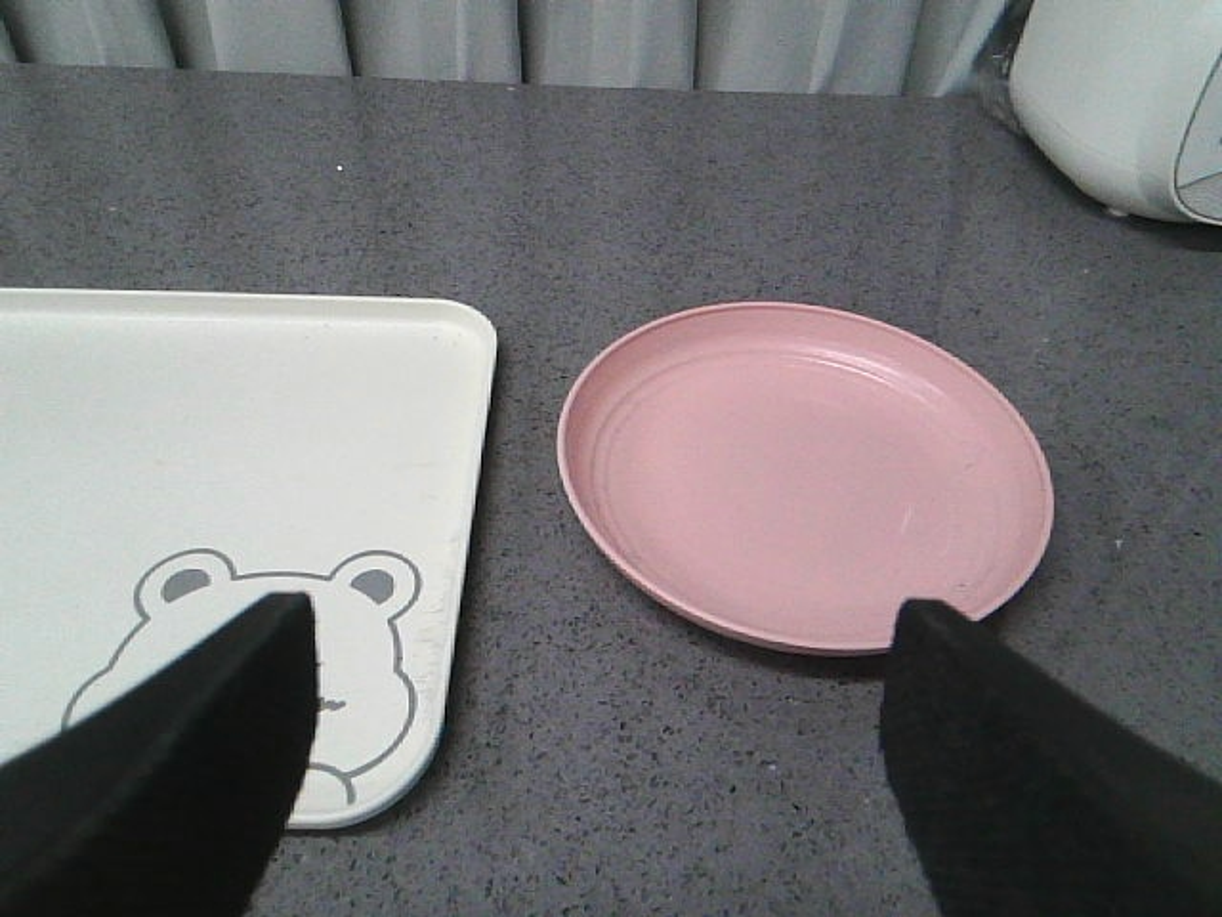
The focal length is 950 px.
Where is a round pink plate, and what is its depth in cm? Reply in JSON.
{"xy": [791, 469], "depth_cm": 41.2}
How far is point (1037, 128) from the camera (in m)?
0.614
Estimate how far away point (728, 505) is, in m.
0.395
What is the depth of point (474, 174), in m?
0.611
